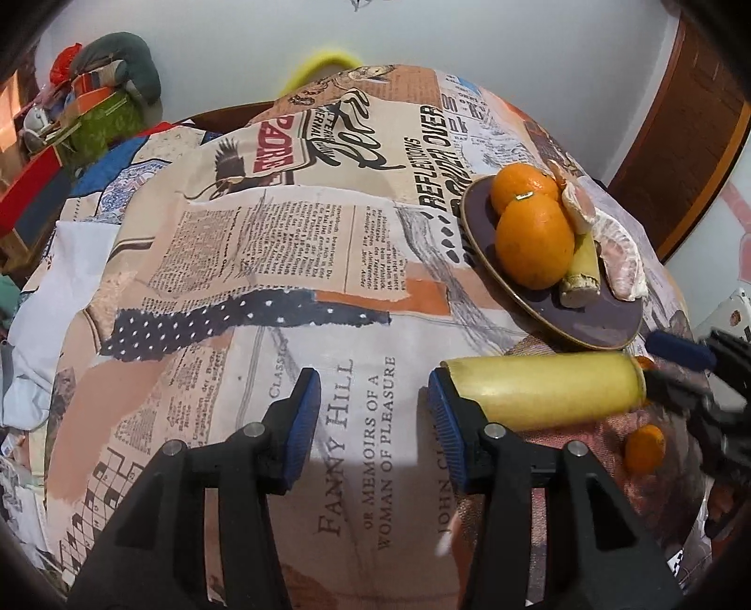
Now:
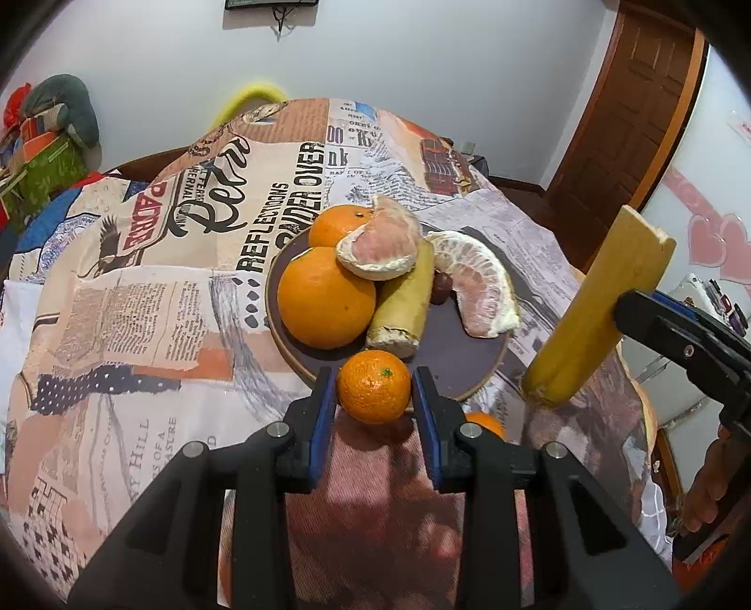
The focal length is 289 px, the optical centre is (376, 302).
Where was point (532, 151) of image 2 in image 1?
[597, 146]
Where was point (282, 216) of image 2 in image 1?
[438, 166]
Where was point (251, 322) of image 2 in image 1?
[453, 257]
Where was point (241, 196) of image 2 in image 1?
[375, 143]
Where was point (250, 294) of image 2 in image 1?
[444, 230]
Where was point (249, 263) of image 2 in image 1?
[431, 200]
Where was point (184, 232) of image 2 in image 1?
[337, 163]
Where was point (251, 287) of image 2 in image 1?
[443, 223]
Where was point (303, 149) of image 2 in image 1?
[423, 111]
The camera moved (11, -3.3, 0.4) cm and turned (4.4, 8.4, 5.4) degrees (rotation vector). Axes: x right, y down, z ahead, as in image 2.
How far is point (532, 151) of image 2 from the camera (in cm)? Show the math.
Same point in image 1: (597, 146)
Lens distortion: too large to triangulate
Depth by eye ≈ 172.9 cm
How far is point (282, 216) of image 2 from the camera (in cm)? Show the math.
Same point in image 1: (438, 166)
Lens distortion: too large to triangulate
Depth by eye ≈ 28.7 cm
